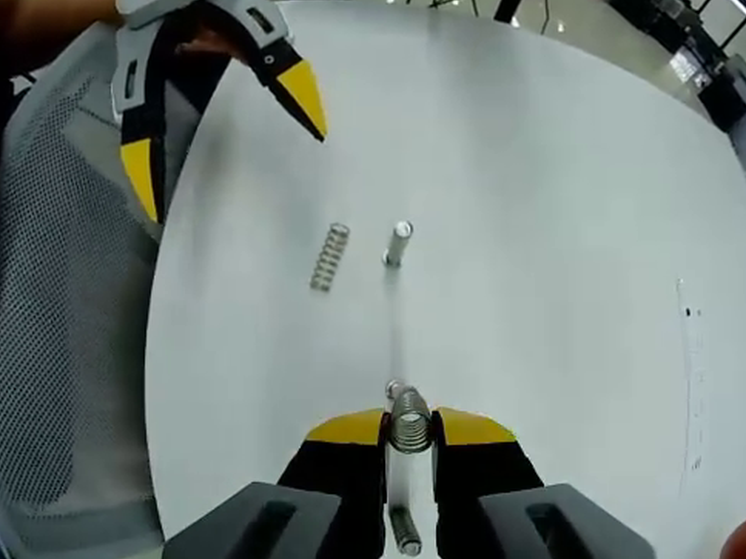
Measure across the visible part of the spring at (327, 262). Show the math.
Real size ~ 5.5 cm
Endpoints: (317, 290), (342, 224)
Apparent size = sqrt((342 - 317)**2 + (290 - 224)**2) = 71 px
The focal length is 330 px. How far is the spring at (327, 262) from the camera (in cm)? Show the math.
Depth = focal length * real size / apparent size = 330 * 5.5 / 71 = 25.6 cm
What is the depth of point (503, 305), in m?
0.26
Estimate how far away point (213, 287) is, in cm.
22.6
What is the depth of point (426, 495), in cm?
20.1
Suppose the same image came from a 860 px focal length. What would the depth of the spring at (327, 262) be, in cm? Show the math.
Depth = focal length * real size / apparent size = 860 * 5.5 / 71 = 66.6 cm
